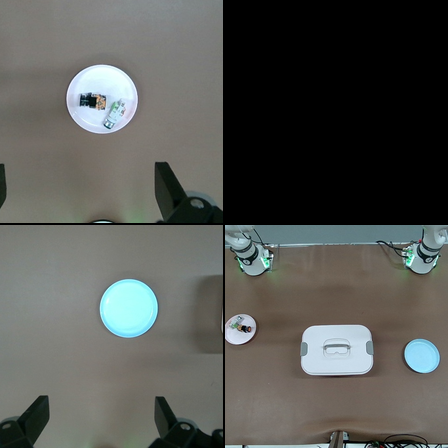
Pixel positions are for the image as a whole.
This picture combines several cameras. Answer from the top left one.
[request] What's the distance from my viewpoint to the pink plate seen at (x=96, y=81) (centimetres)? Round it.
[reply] About 66 centimetres.
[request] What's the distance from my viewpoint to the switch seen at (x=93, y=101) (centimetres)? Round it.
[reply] About 65 centimetres.
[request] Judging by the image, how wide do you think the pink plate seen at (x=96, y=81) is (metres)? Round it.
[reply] I'd put it at 0.19 metres.
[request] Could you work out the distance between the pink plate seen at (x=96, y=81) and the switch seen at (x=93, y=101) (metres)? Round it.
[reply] 0.05 metres
